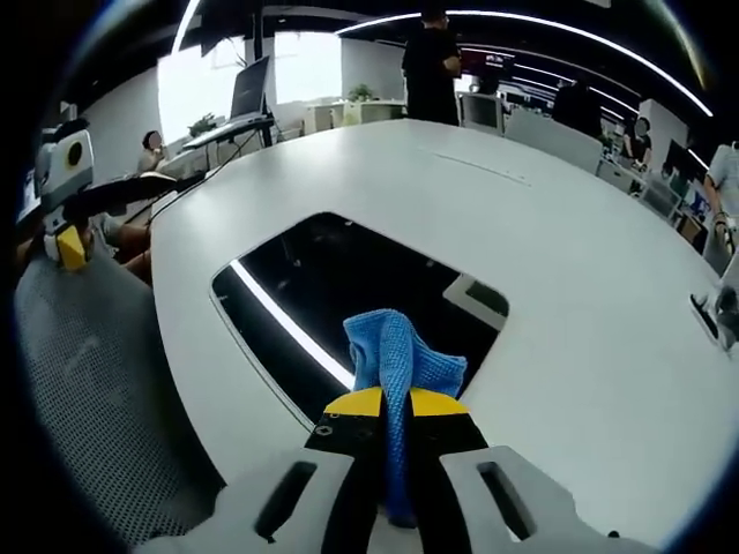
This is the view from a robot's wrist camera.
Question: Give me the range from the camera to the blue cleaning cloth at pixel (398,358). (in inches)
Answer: 4.4 inches

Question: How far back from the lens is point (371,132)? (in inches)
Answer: 28.3 inches

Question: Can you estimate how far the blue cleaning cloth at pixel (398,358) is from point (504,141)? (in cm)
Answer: 100.0 centimetres

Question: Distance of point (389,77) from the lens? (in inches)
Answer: 167.3 inches

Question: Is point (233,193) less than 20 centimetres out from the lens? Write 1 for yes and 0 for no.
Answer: 0

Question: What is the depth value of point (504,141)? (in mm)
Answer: 768 millimetres

